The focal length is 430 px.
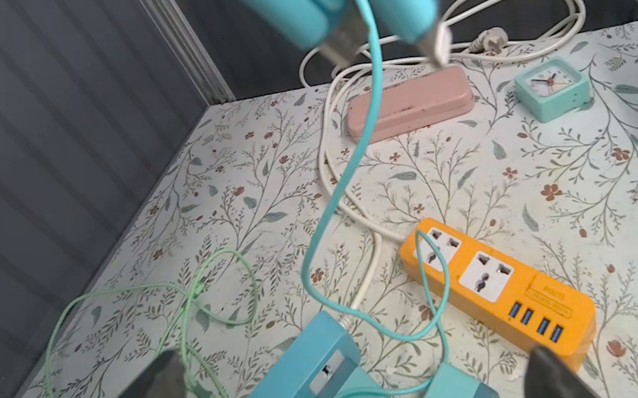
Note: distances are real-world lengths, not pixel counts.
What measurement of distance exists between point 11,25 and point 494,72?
63.5 centimetres

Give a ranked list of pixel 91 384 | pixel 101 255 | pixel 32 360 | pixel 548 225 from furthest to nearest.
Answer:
pixel 101 255 > pixel 32 360 > pixel 91 384 > pixel 548 225

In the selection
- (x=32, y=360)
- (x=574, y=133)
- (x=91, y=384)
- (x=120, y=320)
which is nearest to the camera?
(x=574, y=133)

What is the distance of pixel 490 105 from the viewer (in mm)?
513

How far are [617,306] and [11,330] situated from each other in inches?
25.49

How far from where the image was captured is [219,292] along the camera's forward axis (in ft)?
1.68

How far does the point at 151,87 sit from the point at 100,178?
0.17 m

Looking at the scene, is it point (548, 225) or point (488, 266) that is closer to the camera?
point (488, 266)

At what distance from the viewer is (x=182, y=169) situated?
0.71 meters

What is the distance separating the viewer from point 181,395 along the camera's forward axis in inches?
4.10

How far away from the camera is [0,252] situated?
55.8cm

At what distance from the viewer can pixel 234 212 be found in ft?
1.94

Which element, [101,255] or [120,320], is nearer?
[120,320]

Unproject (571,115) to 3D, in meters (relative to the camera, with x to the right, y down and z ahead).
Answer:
(0.284, -0.088, 0.452)

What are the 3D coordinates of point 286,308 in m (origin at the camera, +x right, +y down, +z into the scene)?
(-0.030, 0.100, 0.462)

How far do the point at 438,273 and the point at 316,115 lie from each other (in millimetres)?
347

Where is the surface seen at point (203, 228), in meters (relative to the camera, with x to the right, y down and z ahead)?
(-0.151, 0.032, 0.596)

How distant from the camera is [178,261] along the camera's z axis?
576 mm

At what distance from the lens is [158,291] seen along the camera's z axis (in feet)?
1.83

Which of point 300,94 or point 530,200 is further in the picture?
point 300,94

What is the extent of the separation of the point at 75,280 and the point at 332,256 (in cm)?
38.8

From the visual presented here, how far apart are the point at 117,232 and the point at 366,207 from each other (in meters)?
0.41

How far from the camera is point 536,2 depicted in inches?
21.89
